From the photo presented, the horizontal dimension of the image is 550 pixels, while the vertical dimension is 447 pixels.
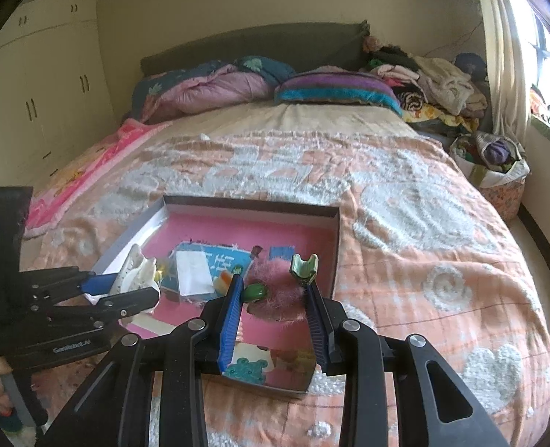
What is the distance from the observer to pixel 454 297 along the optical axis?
0.629 feet

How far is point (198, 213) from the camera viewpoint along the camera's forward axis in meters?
0.358

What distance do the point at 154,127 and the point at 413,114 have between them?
1534mm

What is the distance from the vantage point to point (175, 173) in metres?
0.500

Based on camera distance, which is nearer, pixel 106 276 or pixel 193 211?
pixel 106 276

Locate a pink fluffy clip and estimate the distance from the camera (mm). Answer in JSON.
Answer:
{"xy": [279, 290], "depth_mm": 114}

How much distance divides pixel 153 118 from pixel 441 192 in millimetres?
1410

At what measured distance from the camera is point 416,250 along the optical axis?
25.4 cm

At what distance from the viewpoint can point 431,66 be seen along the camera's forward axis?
1021 millimetres

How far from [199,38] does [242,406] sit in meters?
2.495

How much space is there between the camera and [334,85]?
0.899m

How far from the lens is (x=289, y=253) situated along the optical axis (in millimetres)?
246

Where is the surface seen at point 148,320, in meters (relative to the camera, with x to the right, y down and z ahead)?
(-0.145, 0.111, 0.214)

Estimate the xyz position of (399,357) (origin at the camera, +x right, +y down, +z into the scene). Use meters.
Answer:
(0.042, 0.045, 0.058)

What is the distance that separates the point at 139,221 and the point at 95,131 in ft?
8.660

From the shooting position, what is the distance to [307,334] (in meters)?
0.194

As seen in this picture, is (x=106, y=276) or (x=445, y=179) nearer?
(x=106, y=276)
